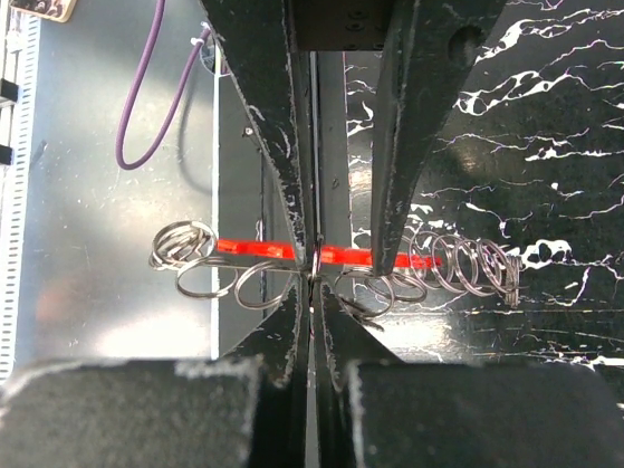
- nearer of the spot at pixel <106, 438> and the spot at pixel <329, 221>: spot at pixel <106, 438>
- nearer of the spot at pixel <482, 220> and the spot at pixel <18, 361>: spot at pixel <482, 220>
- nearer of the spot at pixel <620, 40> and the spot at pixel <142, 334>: spot at pixel <620, 40>
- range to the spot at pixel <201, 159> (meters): 0.544
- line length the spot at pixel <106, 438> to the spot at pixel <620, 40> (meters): 0.503
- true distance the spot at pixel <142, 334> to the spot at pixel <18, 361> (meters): 0.225
